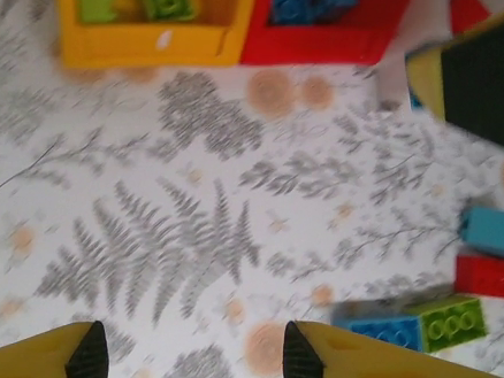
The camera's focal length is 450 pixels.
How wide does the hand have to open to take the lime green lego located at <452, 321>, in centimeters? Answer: Just about 3.5 cm.
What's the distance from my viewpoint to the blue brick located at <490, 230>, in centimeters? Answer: About 37.1 cm from the camera.
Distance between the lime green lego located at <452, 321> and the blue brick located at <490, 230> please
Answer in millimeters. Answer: I get 83 mm.
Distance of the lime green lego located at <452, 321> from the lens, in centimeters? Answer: Looks like 35.6 cm.
